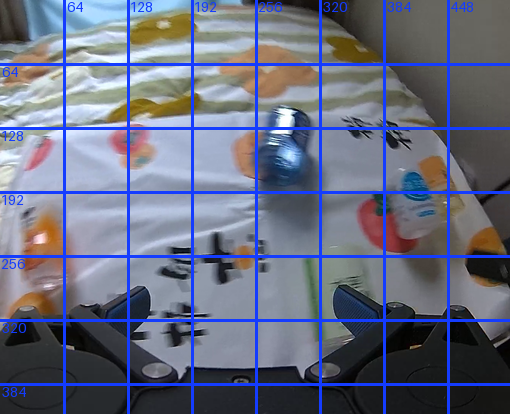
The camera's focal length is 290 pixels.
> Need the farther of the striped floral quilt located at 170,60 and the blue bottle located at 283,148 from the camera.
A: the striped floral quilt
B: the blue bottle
A
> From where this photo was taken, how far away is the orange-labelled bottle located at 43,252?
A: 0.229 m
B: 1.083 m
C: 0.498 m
A
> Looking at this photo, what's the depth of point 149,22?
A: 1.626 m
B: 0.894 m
B
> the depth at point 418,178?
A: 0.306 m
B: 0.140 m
A
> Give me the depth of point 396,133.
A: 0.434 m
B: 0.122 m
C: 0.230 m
A
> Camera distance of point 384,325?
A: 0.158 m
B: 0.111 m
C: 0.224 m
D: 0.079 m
D
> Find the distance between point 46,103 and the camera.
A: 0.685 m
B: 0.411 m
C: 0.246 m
A
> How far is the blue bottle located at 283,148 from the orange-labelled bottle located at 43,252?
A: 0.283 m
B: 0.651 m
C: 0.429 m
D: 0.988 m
A
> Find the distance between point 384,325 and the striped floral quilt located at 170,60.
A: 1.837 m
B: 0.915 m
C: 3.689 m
B
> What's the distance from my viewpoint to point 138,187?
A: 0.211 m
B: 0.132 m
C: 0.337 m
C
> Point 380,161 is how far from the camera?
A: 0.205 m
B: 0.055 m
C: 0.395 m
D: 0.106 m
C
